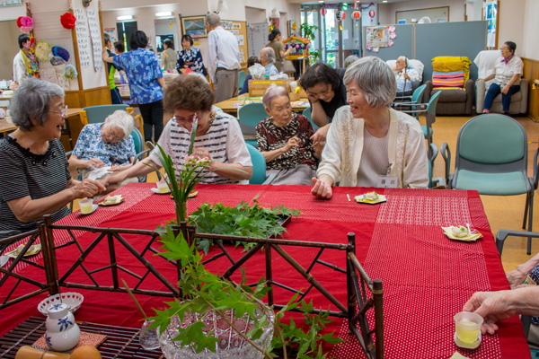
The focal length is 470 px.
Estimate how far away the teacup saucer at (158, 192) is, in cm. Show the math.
Edges: (150, 190), (170, 192)
Physical size ≈ 11.0 cm
Apparent size = √((170 - 150)² + (192 - 190)²) = 20 px
Distance = focal length · physical size / apparent size = 470 · 11.0 / 20 = 258.5 cm
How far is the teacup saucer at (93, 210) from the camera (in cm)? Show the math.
Edges: (78, 214), (98, 205)
Physical size ≈ 10.5 cm
Apparent size = √((98 - 78)² + (214 - 205)²) = 22 px
Distance = focal length · physical size / apparent size = 470 · 10.5 / 22 = 224.3 cm
